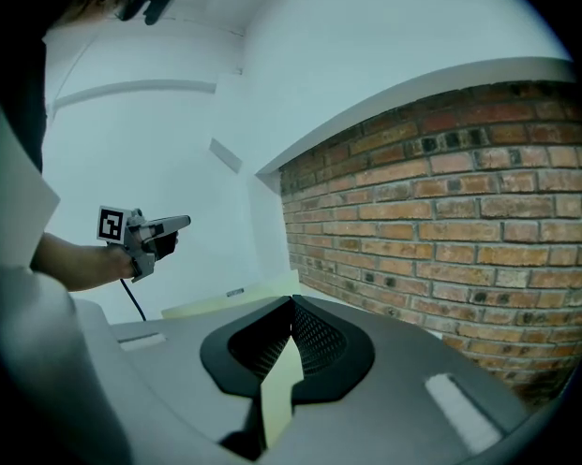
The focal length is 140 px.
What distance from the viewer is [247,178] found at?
74.6cm

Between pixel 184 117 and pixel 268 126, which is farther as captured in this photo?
pixel 184 117

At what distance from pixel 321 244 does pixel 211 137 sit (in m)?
0.851

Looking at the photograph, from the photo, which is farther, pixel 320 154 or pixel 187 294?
pixel 187 294

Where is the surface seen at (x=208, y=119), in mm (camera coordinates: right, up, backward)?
(-529, 717, -679)

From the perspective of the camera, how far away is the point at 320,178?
1.902 feet

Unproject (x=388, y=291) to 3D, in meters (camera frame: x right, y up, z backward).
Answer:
(0.339, -0.208, -0.414)

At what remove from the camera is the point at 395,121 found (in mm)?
294

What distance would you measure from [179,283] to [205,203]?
0.473 m

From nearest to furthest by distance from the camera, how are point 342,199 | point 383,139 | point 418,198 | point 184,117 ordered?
point 418,198 < point 383,139 < point 342,199 < point 184,117

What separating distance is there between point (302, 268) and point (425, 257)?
0.593m

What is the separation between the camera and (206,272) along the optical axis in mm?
730

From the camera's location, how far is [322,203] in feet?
1.964

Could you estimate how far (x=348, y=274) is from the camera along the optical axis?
0.547 metres

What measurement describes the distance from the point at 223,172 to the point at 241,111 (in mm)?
414

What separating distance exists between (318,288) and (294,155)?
2.182 feet

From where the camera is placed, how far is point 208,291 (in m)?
0.733

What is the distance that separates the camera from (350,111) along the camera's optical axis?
0.288m

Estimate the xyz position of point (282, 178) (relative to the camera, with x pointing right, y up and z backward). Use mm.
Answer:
(-51, 322, -804)

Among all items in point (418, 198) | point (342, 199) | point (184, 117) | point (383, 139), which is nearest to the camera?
point (418, 198)

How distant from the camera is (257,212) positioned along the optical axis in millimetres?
784

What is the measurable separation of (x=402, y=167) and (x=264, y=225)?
0.696 m

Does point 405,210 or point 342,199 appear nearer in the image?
point 405,210
